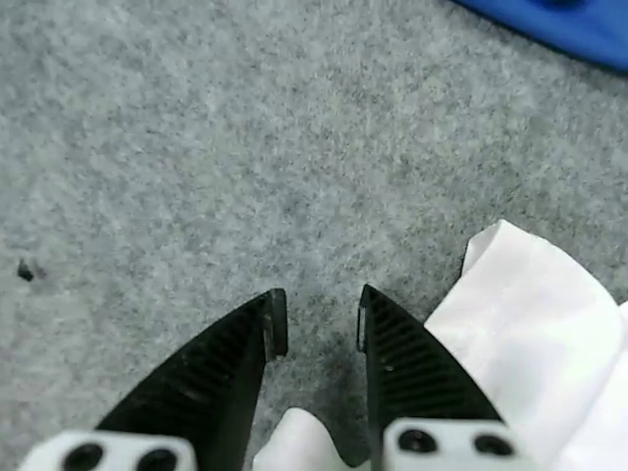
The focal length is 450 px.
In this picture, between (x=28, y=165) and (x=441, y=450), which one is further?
(x=28, y=165)

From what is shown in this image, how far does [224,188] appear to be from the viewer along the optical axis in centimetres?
13.7

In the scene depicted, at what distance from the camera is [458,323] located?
13.6 centimetres

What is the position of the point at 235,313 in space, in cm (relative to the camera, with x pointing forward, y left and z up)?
(11.7, 1.8, -2.2)

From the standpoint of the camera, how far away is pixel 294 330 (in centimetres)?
13.9

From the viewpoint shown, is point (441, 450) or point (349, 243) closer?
point (441, 450)

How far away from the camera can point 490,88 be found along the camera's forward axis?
0.148 m

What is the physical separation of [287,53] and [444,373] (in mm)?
103

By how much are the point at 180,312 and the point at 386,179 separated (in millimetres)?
77

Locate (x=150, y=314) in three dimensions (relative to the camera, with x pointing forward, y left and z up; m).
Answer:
(0.134, 0.046, -0.025)

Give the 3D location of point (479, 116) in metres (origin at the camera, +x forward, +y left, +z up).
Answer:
(0.148, -0.058, 0.037)

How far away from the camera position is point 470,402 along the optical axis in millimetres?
85

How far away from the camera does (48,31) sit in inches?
5.20

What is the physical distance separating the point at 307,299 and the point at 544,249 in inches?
2.96

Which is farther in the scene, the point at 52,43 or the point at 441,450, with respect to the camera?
the point at 52,43

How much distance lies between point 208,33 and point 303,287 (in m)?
0.083

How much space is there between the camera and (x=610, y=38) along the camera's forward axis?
15.0 cm

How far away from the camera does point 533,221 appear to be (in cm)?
14.9

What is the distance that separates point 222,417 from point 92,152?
3.52 inches

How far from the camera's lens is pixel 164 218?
0.443ft
